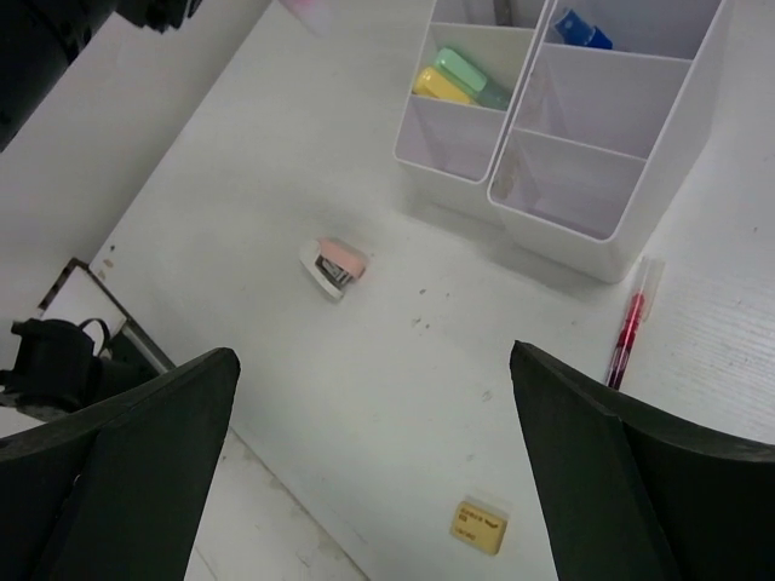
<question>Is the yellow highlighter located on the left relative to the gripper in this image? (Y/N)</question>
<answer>N</answer>
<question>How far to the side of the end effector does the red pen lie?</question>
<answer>18.8 cm right</answer>
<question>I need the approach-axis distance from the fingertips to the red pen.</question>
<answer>14.4 cm</answer>
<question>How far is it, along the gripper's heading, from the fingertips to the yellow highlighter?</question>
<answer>28.1 cm</answer>
